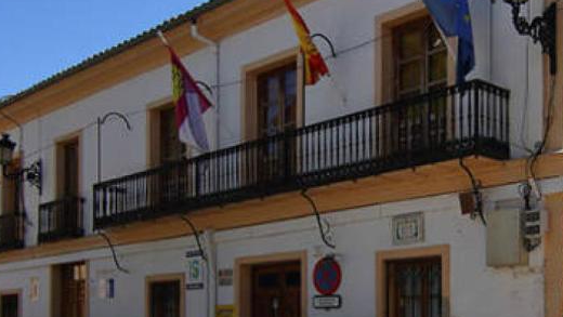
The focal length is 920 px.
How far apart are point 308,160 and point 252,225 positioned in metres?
2.01

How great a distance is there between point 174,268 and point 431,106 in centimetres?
679

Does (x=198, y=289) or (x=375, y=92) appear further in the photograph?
(x=198, y=289)

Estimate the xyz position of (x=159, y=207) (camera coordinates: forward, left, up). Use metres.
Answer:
(16.12, 2.06, -0.84)

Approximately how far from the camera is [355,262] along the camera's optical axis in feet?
42.3

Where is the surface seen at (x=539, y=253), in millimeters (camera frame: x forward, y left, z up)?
(10365, -2961, -1096)

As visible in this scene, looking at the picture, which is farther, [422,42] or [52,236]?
[52,236]

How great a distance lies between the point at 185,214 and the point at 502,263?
672 centimetres

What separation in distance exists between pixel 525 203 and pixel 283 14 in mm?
5957

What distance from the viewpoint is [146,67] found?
18.4 m

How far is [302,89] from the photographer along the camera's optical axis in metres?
14.4

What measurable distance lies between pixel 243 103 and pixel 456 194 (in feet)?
17.1

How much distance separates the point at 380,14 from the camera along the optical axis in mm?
12941

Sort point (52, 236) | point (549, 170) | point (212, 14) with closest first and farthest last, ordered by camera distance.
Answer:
point (549, 170)
point (212, 14)
point (52, 236)

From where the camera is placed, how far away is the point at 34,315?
2154 centimetres

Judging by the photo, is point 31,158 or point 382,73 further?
point 31,158

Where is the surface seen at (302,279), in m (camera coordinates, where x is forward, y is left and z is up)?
(13.81, -0.32, -1.81)

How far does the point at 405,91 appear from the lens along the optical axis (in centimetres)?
1280

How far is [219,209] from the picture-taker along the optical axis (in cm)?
1529

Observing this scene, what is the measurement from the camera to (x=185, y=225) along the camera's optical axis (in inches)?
653

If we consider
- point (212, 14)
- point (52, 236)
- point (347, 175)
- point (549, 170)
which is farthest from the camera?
point (52, 236)

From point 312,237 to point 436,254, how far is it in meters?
2.54

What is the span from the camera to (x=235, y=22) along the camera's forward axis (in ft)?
52.3
